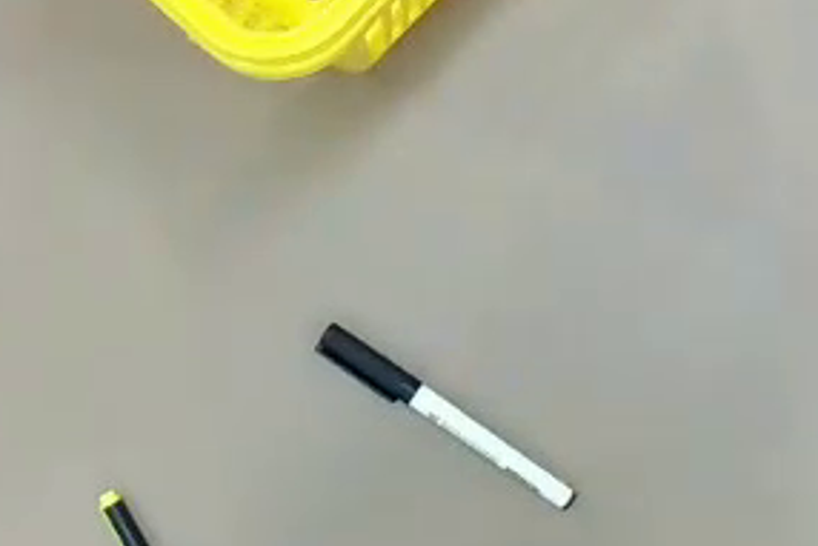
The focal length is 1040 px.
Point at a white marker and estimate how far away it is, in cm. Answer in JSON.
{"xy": [341, 344], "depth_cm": 46.8}
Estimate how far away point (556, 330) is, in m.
0.466
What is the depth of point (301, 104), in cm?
47.4
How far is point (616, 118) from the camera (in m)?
0.457
